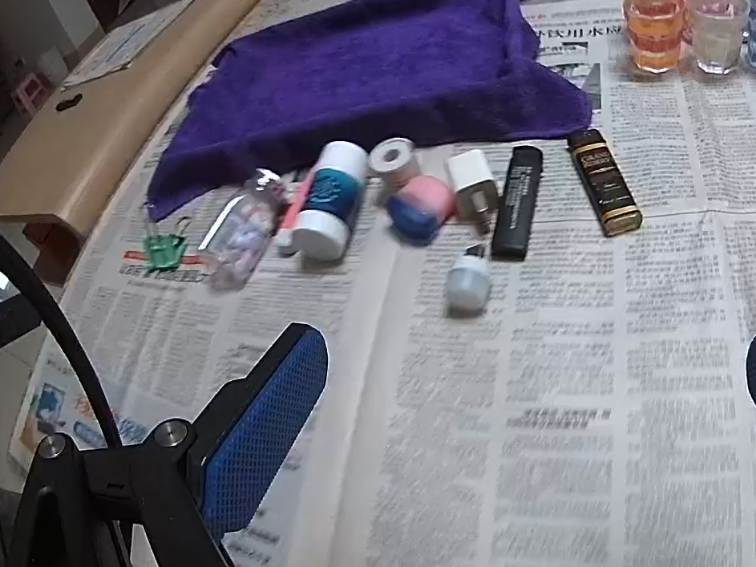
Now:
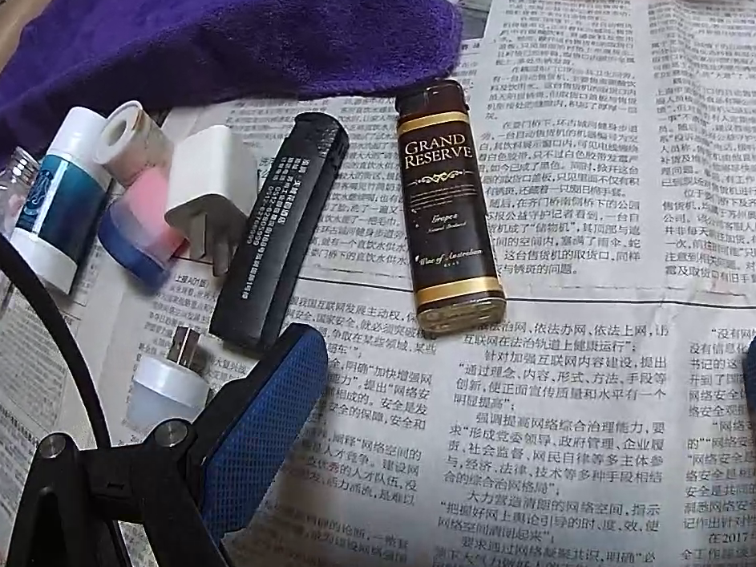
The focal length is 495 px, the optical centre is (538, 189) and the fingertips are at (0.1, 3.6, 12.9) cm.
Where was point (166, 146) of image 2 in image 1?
[419, 165]
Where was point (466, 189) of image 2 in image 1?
[617, 173]
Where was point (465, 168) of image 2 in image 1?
[614, 166]
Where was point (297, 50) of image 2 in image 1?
[505, 114]
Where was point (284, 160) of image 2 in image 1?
[515, 168]
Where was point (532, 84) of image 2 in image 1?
[633, 130]
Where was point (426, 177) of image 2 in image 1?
[596, 170]
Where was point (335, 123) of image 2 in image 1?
[538, 151]
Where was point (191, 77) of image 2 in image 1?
[422, 129]
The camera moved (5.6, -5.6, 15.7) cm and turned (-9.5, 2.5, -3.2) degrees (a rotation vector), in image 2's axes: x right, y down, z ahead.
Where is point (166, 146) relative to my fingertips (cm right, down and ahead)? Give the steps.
Match in image 1: (419, 165)
Lens distortion: too large to triangulate
Estimated depth ≈ 15.0 cm
Right of the camera ≈ -14.3 cm
Down from the camera ≈ -1.6 cm
Offset = (right, down, depth) − fingertips = (-14.3, -1.6, 15.0) − (0.1, 3.6, 12.9) = (-14.4, -5.2, 2.1) cm
Is that point where the fingertips would close? no
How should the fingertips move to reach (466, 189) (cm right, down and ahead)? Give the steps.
Match in image 1: (617, 173)
Lens distortion: small
With the camera's turn undone = (617, 173) rotated by (9.5, -2.5, 3.2) degrees = (599, 94)
Parallax in x = 599 − 466 = 133 px
Pixels from centre = 599 − 538 = 61 px
Depth = (focal length × move right − pixels from centre × move ahead) / parallax = (495 × 5.6 − 61 × 15.7) / 133 = (2772 − 957.7) / 133 = 1814.3 / 133 = 13.6 cm
Right of the camera = (x − centre x) × depth / focal length = (466 − 538) × 13.6 / 495 = -2.0 cm
Down from the camera = (y − centre y) × depth / focal length = (189 − 189) × 13.6 / 495 = 0.0 cm
Offset = (right, down, depth) − fingertips = (-2.0, 0.0, 13.6) − (0.1, 3.6, 12.9) = (-2.1, -3.6, 0.7) cm
Is that point where the fingertips would close? no
